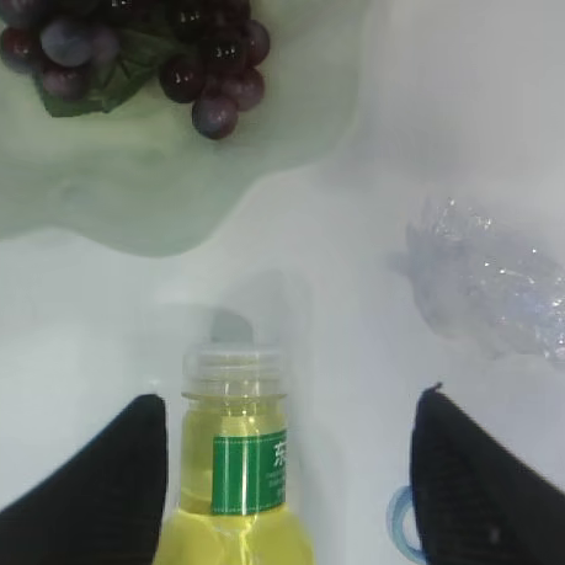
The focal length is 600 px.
The lateral offset of the bottle at x=234, y=536 from the gripper fingertips is 18mm left.
In the gripper's frame, the bottle at x=234, y=536 sits relative to its pointing line, up or down, at 82mm down.
The approach-axis offset between the TCP and the bottle at x=234, y=536 is 58mm.
